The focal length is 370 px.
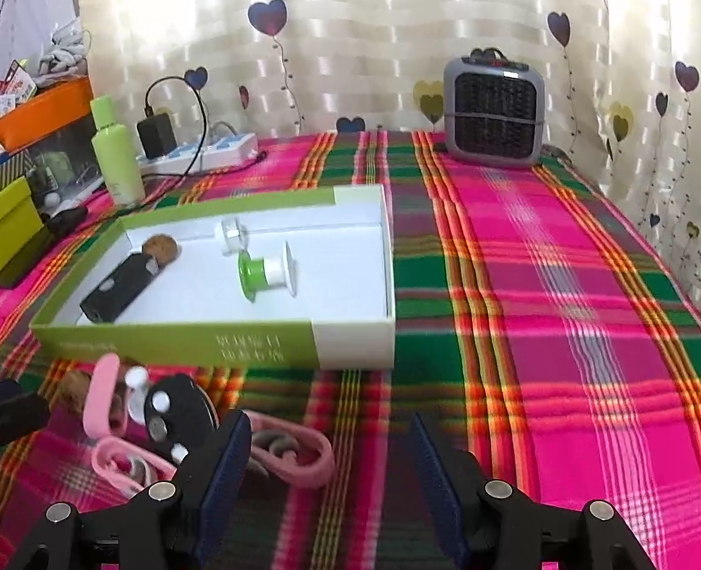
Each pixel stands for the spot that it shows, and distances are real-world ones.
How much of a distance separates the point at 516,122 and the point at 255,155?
339mm

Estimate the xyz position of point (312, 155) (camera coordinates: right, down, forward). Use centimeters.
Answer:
(-4.7, -16.8, 45.6)

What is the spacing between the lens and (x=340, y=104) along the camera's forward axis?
532 millimetres

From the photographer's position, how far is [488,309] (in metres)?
0.21

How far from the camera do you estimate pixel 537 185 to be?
35.8cm

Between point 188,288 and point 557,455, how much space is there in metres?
0.25

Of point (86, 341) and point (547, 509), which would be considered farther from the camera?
point (86, 341)

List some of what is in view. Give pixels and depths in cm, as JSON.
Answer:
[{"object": "pink file", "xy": [101, 393], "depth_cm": 14.9}, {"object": "shallow green-and-white box", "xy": [184, 344], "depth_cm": 17.4}, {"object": "walnut", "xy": [163, 247], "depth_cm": 26.2}, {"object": "green-and-white spool", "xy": [265, 274], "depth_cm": 21.5}, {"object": "small grey heater", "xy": [493, 110], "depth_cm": 35.2}, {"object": "black bar", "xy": [119, 286], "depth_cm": 22.3}]

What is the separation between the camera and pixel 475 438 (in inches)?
5.71

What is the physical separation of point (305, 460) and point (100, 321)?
0.593ft

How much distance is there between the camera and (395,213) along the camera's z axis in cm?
30.8

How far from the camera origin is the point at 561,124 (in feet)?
1.71

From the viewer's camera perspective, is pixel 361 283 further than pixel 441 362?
Yes

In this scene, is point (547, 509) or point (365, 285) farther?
point (365, 285)

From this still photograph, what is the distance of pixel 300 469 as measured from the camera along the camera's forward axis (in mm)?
126

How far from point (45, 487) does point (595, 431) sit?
285 mm

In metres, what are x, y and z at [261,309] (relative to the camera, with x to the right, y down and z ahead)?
(-0.055, 0.015, 0.222)

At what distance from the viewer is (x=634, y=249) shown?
0.26 metres
